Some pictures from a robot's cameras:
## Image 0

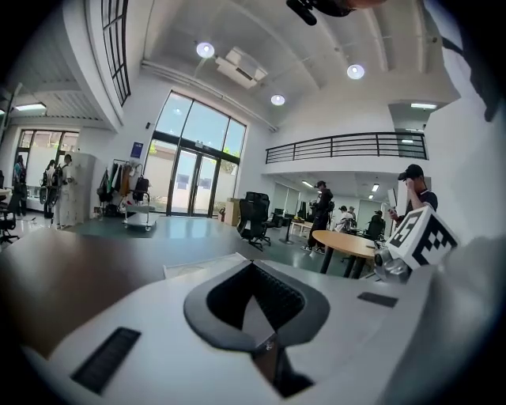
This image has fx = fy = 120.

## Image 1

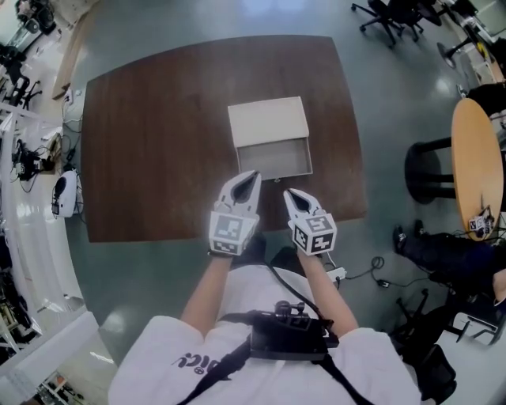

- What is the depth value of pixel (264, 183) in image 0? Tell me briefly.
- It's 626 centimetres away.
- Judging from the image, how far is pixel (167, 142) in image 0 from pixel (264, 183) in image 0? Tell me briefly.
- The distance is about 474 centimetres.
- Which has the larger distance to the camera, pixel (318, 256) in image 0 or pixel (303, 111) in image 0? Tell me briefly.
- The farther one is pixel (303, 111) in image 0.
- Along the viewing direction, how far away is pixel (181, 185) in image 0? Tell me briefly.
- About 399 centimetres from the camera.
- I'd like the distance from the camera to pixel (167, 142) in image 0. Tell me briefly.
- Close to 337 centimetres.
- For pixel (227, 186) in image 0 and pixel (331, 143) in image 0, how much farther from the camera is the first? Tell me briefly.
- I'd say 161 centimetres.
